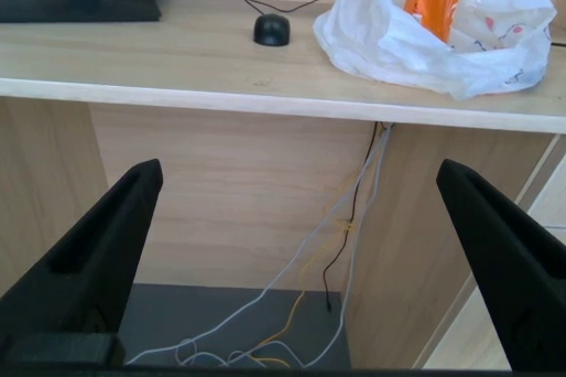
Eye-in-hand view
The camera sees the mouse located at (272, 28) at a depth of 48.8 centimetres.
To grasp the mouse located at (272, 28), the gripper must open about 4.9 centimetres.
